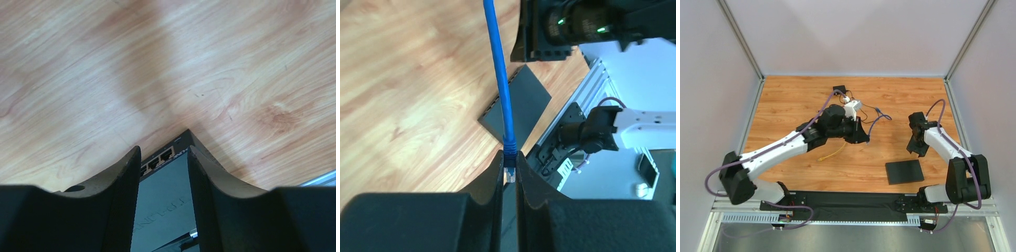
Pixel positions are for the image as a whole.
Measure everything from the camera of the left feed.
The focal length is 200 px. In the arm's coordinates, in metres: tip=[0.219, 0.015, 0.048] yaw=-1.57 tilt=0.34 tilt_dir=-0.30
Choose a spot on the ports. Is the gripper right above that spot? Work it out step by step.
Ports: pixel (156, 160)
Going straight down, the gripper lands at: (160, 126)
Error right in the image ~ -0.005 m
Error up in the image ~ -0.027 m
Image right, in the arm's axes = (cos(yaw), sin(yaw)) = (cos(-1.57), sin(-1.57)) = (0.001, -1.000)
Image up, in the arm's axes = (-sin(yaw), cos(yaw)) = (1.000, 0.001)
Move = error right * image right + error up * image up = -0.005 * (0.001, -1.000) + (-0.027) * (1.000, 0.001) = (-0.027, 0.005) m
Goal = tip + move = (0.219, 0.015) + (-0.027, 0.005) = (0.192, 0.020) m
Distance to move = sqrt((-0.027)**2 + 0.005**2) = 0.027 m
Lined up (within 0.02 m)? 0.027 >= 0.02, so no
